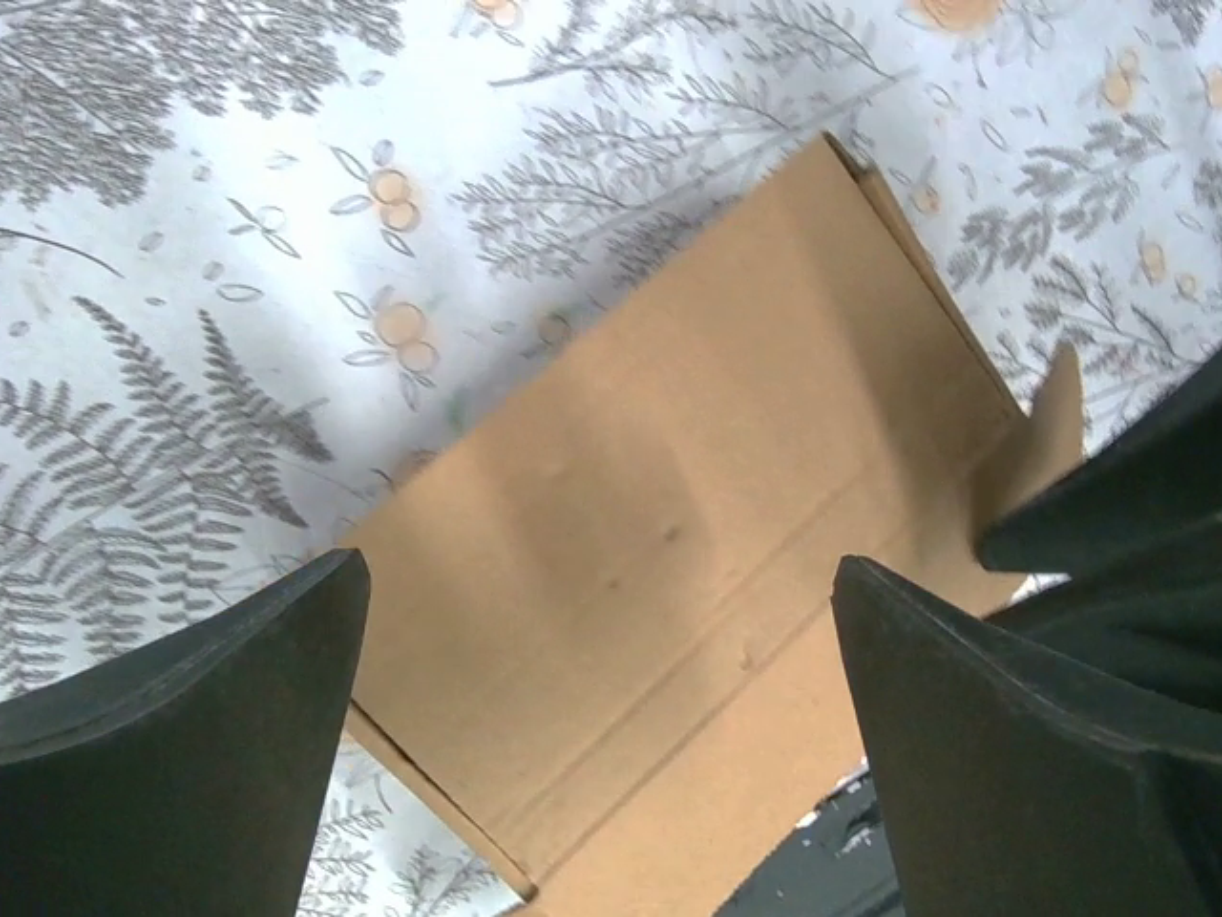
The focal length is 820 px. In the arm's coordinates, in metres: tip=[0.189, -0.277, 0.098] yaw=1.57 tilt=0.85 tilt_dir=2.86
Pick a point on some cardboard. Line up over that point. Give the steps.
Cardboard: pixel (772, 428)
Going straight down, the gripper lands at: (554, 538)
Error right in the picture ≈ 0.055 m
Error up in the picture ≈ 0.025 m
Picture right, in the arm's axes = (cos(yaw), sin(yaw)) = (cos(1.57), sin(1.57)) = (0.001, 1.000)
Picture up, in the arm's axes = (-sin(yaw), cos(yaw)) = (-1.000, 0.001)
Move = error right * picture right + error up * picture up = 0.055 * (0.001, 1.000) + 0.025 * (-1.000, 0.001) = (-0.025, 0.055) m
New position = tip + move = (0.189, -0.277) + (-0.025, 0.055) = (0.164, -0.222) m
Length of the move = sqrt((-0.025)^2 + 0.055^2) = 0.060 m
Lined up already (within 0.02 m)? 0.060 >= 0.02, so no
